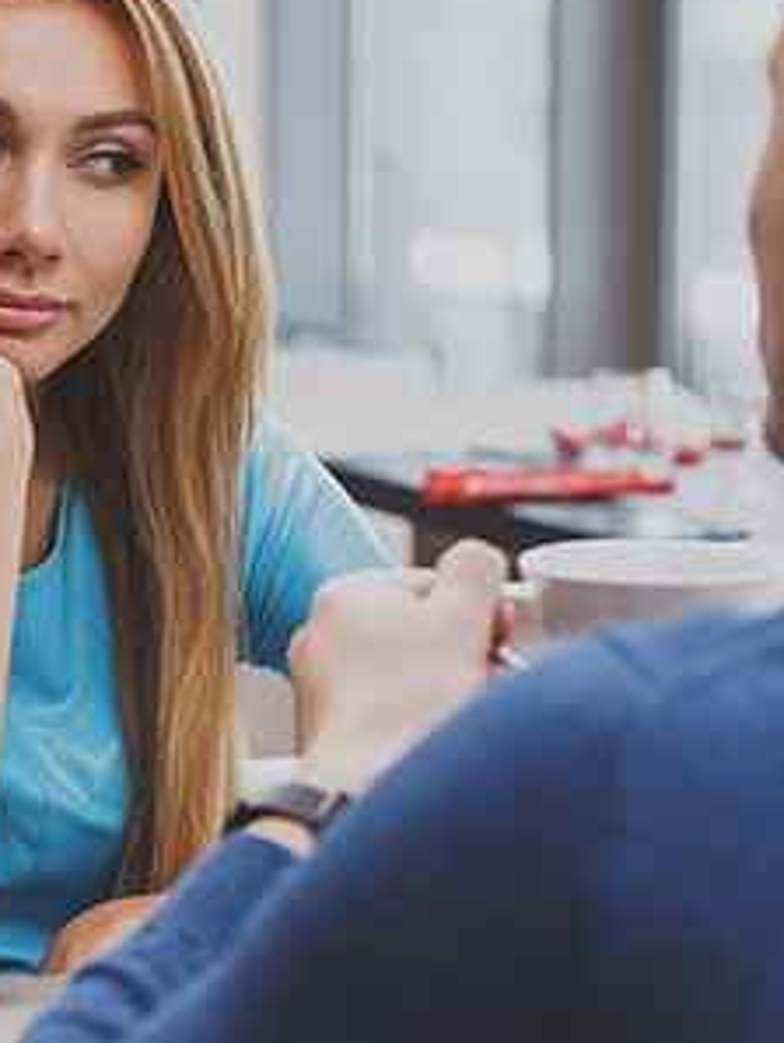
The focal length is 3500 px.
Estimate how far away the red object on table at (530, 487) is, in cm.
339.3
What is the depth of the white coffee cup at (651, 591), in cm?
152.4
